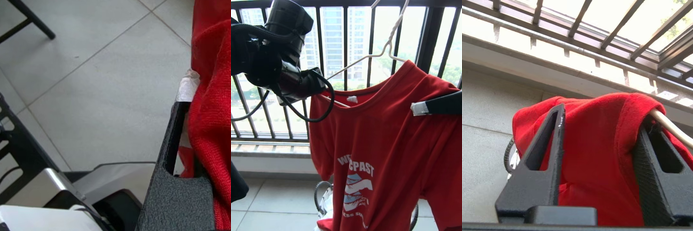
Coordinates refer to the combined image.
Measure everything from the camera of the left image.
Find out if the spot at pixel column 143, row 30 is farther than 64 centimetres from the camera
Return a boolean. True
Distance, the spot at pixel column 35, row 35 to the spot at pixel column 104, row 118 (centimetres)? A rough figure will do. Write numbers in words. Fifty-two centimetres.
How much more remote from the camera is the spot at pixel column 35, row 35 than the spot at pixel column 104, row 118 (centimetres)? A rough figure will do. Write numbers in words. Twenty-six centimetres.
Which is the closer of the two, the spot at pixel column 76, row 136 or the spot at pixel column 44, row 37? The spot at pixel column 76, row 136.
